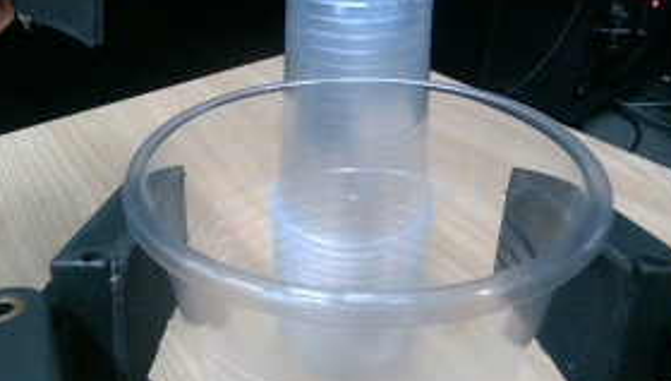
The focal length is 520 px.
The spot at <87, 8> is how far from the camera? Roughly 17.6 centimeters.
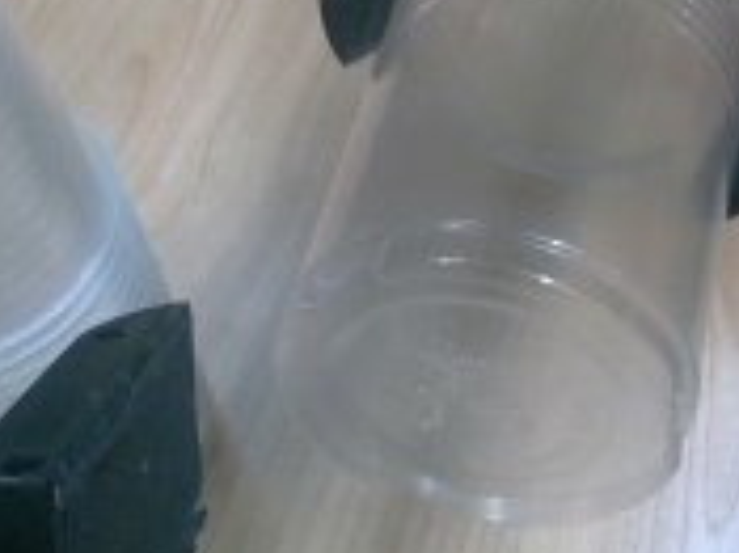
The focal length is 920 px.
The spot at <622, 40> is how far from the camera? Roughly 12.4 centimeters.
